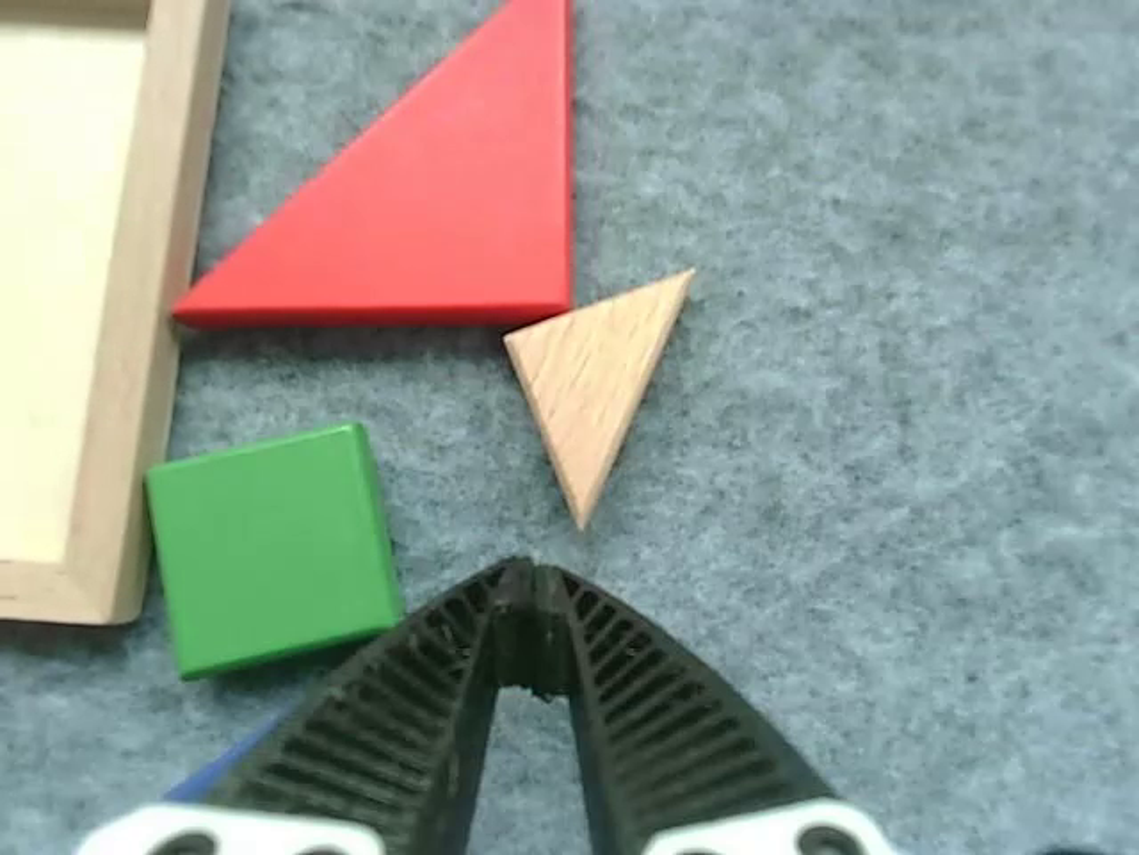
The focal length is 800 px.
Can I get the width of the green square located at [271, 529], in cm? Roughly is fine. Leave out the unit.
4
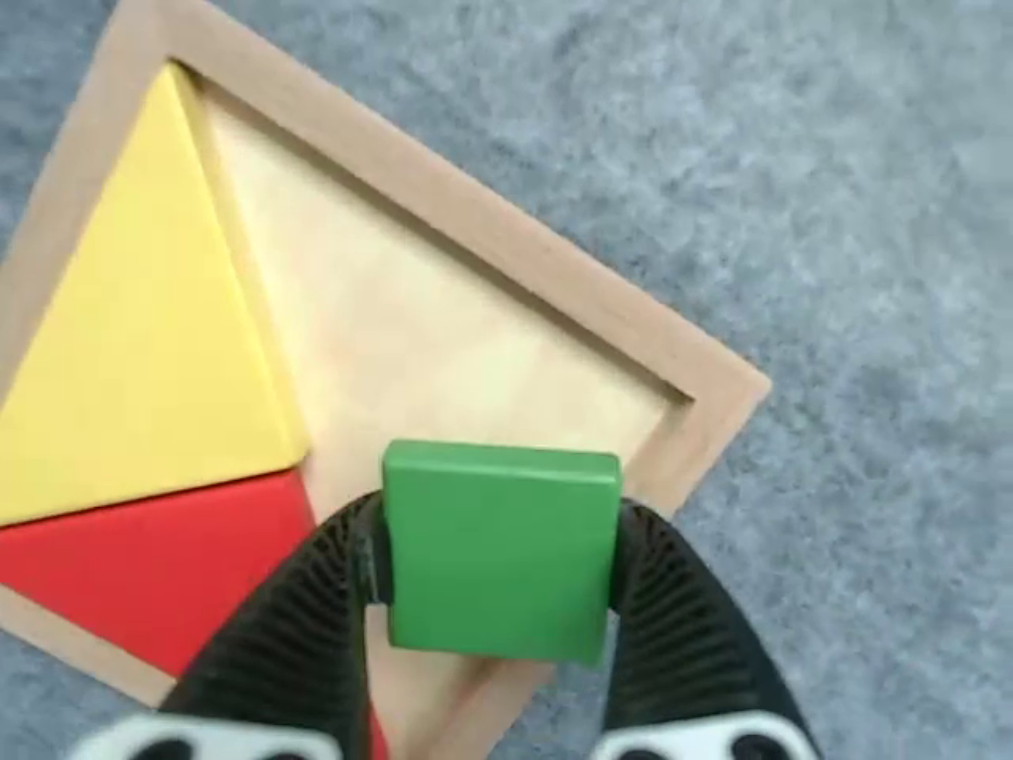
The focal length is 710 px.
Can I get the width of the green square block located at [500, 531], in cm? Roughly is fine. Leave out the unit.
4
